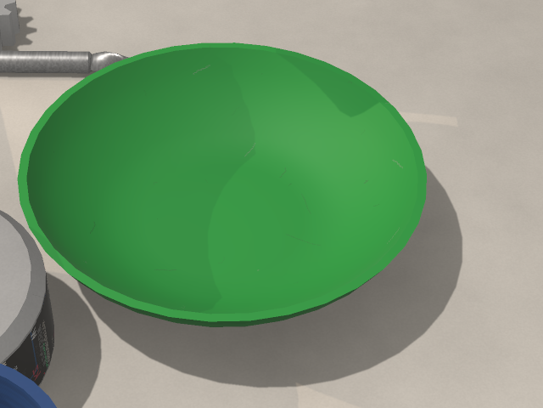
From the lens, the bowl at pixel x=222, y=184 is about 41.8 cm away.
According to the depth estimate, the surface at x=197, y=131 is 43.3 cm from the camera.
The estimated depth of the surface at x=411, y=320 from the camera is 38.0 cm.
